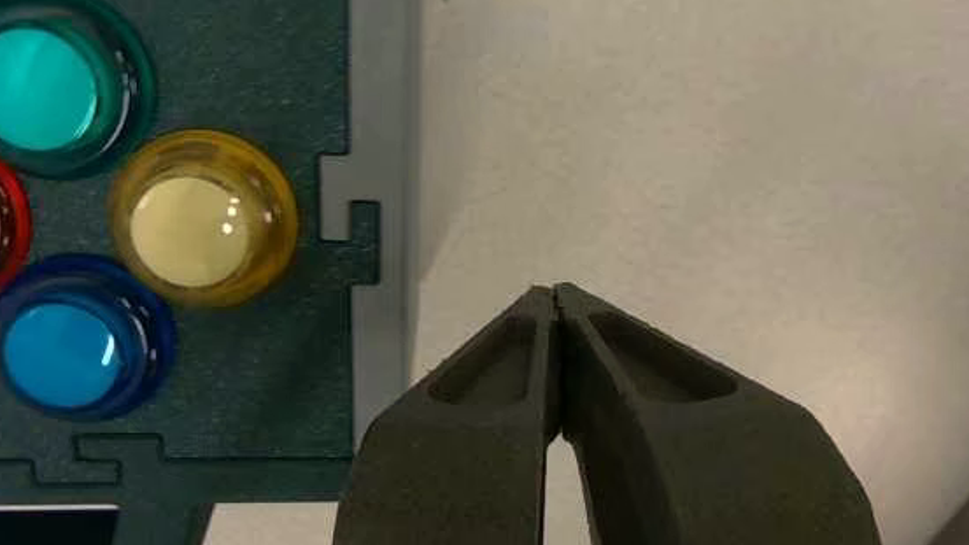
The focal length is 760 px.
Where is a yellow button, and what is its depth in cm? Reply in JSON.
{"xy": [204, 219], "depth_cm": 13.0}
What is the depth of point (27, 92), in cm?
12.3
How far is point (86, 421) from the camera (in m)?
0.143
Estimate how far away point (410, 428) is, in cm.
8.2
